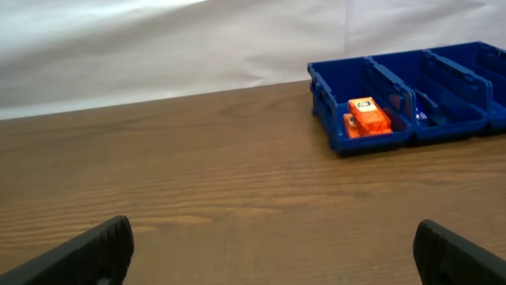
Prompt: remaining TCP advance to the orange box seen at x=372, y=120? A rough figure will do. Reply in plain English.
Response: The forward offset of the orange box seen at x=372, y=120 from the gripper's fingertips along the tool axis is 0.29 meters.

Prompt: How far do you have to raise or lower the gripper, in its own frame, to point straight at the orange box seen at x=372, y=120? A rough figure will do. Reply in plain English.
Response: The up/down move of the end effector in its own frame that lines it up with the orange box seen at x=372, y=120 is 0.09 meters down.

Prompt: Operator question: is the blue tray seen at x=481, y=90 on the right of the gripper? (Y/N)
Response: Y

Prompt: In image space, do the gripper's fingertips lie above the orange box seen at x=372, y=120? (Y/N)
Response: N.

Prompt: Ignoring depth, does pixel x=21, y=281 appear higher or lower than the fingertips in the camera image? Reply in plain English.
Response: In the camera image, pixel x=21, y=281 appears lower than the fingertips.

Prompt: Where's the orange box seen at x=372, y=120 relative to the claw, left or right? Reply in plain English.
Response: To grasp the orange box seen at x=372, y=120, the jaws have to slide right.

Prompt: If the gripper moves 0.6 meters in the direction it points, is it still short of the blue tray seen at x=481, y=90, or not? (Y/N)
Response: N

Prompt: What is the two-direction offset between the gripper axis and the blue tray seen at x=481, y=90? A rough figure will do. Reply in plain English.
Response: To center the blue tray seen at x=481, y=90 on the tool axis, the gripper moves 0.25 meters right and 0.05 meters down.

